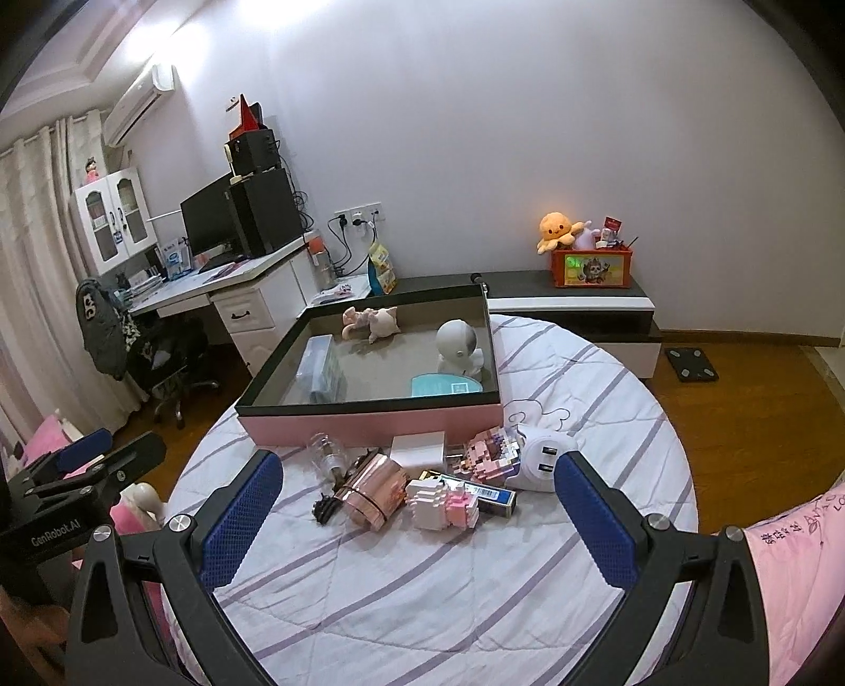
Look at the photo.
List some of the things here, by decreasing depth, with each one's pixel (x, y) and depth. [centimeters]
orange octopus plush: [556, 230]; 109.4 cm
small rectangular box: [597, 268]; 109.1 cm
pink plush toy: [586, 240]; 106.9 cm
large pink box: [471, 314]; 46.5 cm
pink plush toy: [352, 320]; 45.8 cm
clear plastic box: [319, 375]; 33.8 cm
white astronaut figurine: [456, 340]; 32.9 cm
teal box: [433, 384]; 31.5 cm
white box: [417, 453]; 27.6 cm
clear glass bottle: [329, 457]; 27.0 cm
pink building block toy: [493, 455]; 26.0 cm
rose gold cylinder: [373, 494]; 23.2 cm
small rectangular box: [492, 500]; 22.3 cm
pink building block toy: [434, 505]; 21.7 cm

